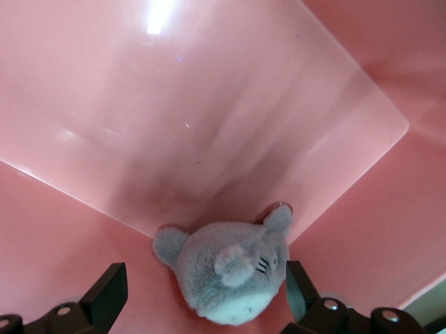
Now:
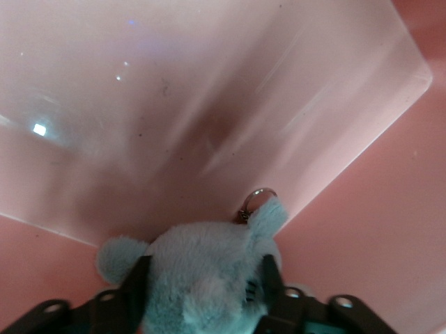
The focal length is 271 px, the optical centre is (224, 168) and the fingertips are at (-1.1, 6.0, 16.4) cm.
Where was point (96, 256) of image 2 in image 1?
[153, 240]
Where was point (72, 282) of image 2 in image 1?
[136, 257]
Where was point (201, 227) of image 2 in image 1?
[230, 223]
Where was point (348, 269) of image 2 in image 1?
[344, 264]
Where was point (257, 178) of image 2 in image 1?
[277, 195]
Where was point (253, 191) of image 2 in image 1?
[273, 204]
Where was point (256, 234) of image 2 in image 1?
[269, 230]
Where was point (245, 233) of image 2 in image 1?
[261, 228]
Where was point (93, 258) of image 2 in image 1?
[151, 242]
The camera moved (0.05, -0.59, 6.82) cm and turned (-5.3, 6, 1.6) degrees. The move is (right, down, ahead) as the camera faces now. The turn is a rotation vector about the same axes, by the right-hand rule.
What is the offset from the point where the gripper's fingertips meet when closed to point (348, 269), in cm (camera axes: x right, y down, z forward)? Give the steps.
In image 1: (344, 264)
Lens distortion: small
With the camera's turn undone = (344, 264) rotated by (5.3, -6, -1.6) degrees = (311, 231)
Disparity in y = 231 − 269 = -38 px
Pixels from centre = 231 − 168 = 63 px
Depth = (focal length × move down − pixels from centre × move ahead) ÷ disparity = (271 × (-0.59) − 63 × 6.82) ÷ (-38) = (-159.89 − 429.66) ÷ (-38) = -589.55 ÷ (-38) = 15.5 cm
Right of the camera = (x − centre x) × depth ÷ focal length = (348 − 224) × 15.5 ÷ 271 = 7.1 cm
Down from the camera = (y − centre y) × depth ÷ focal length = (269 − 168) × 15.5 ÷ 271 = 5.8 cm
Offset = (right, down, depth) − fingertips = (7.1, 5.8, 15.5) − (-1.1, 6.0, 16.4) = (8.2, -0.2, -0.9) cm
Would closing now pinch that exact spot? no
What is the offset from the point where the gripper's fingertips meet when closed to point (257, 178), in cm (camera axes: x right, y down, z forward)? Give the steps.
In image 1: (277, 195)
Lens distortion: small
With the camera's turn undone = (277, 195) rotated by (5.3, -6, -1.6) degrees = (248, 169)
Disparity in x = 248 − 257 = -9 px, too small to triangulate
Estimated depth ≈ 17.6 cm
Right of the camera = (x − centre x) × depth ÷ focal length = (257 − 224) × 17.6 ÷ 271 = 2.1 cm
Down from the camera = (y − centre y) × depth ÷ focal length = (178 − 168) × 17.6 ÷ 271 = 0.6 cm
Offset = (right, down, depth) − fingertips = (2.1, 0.6, 17.6) − (-1.1, 6.0, 16.4) = (3.2, -5.4, 1.2) cm
Would closing now pinch that exact spot? no
